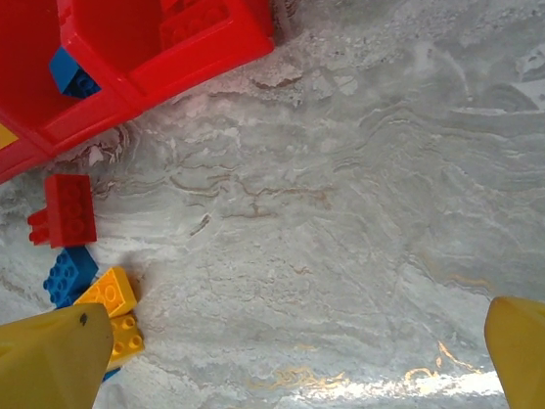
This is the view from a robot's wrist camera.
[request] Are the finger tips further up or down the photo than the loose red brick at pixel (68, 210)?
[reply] down
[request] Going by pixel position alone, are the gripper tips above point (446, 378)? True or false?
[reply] true
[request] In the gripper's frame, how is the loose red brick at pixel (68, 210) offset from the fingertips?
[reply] left by 0.201 m / down by 0.100 m / forward by 0.222 m
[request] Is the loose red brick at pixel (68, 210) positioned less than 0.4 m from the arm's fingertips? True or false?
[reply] true
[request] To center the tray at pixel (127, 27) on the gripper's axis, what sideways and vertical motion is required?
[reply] left by 0.124 m / up by 0.051 m
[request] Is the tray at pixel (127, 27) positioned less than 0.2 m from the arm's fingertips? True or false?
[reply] false
